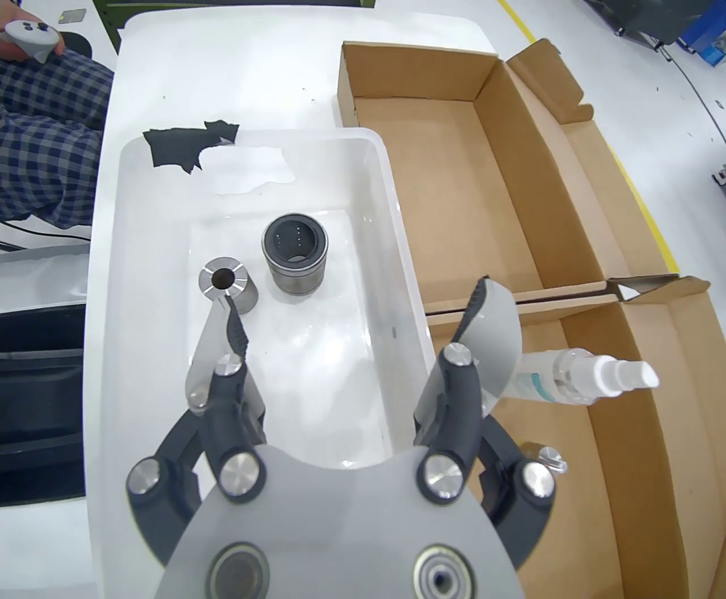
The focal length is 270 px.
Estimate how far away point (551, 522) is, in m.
0.231
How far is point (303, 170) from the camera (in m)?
0.243
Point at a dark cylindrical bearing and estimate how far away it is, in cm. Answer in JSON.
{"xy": [293, 242], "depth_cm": 23.4}
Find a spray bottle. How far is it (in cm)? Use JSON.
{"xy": [575, 377], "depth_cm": 17.0}
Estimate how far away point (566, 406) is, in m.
0.267
